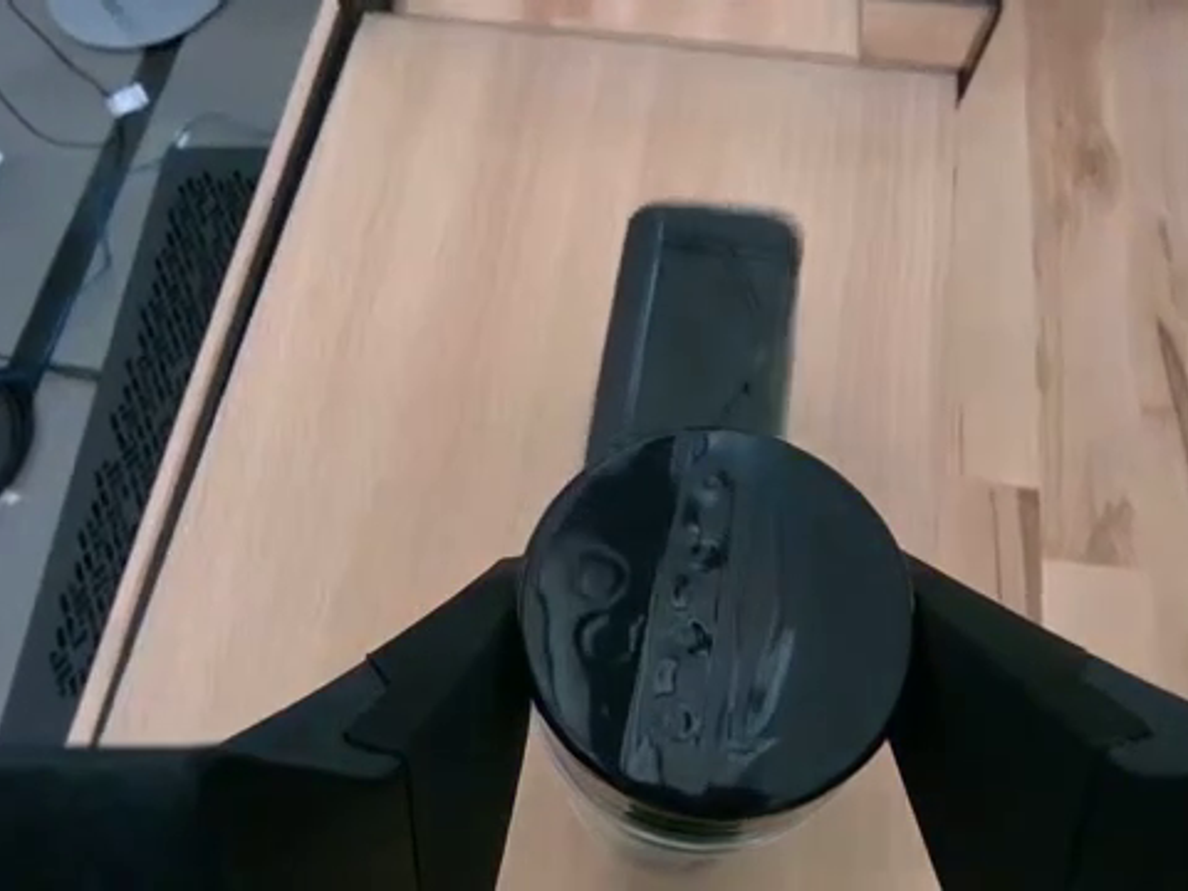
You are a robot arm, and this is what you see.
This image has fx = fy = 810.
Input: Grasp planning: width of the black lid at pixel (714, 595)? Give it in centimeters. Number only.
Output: 4.1
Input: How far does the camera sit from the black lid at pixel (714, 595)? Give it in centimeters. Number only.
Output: 8.8
